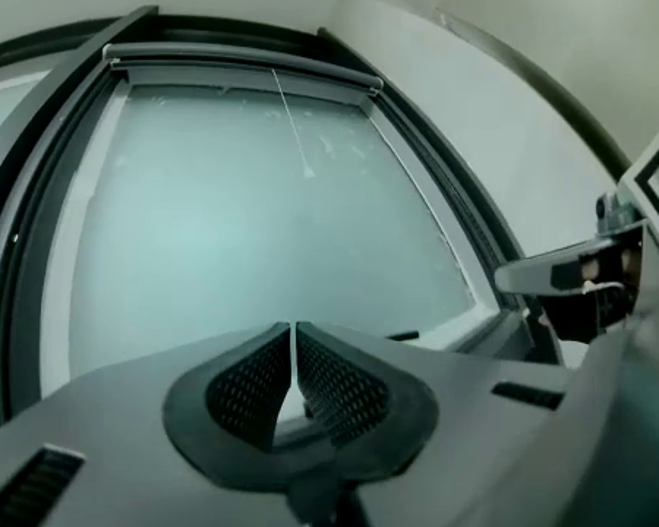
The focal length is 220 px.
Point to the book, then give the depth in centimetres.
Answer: This photo doesn't show any book.
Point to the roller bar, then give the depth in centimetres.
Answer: (246, 57), 37.9 cm
